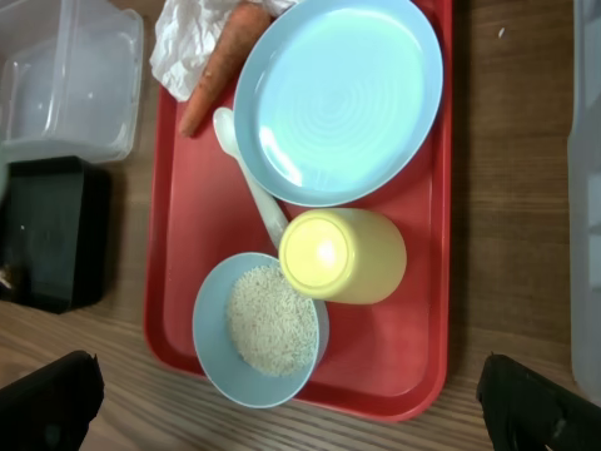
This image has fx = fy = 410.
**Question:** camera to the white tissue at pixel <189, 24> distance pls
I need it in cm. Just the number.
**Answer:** 41.3

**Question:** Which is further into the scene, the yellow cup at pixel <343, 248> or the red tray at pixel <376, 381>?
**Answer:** red tray

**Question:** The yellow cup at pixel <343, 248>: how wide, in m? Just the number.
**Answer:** 0.057

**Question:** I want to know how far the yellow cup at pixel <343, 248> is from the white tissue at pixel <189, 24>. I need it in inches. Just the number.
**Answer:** 12.1

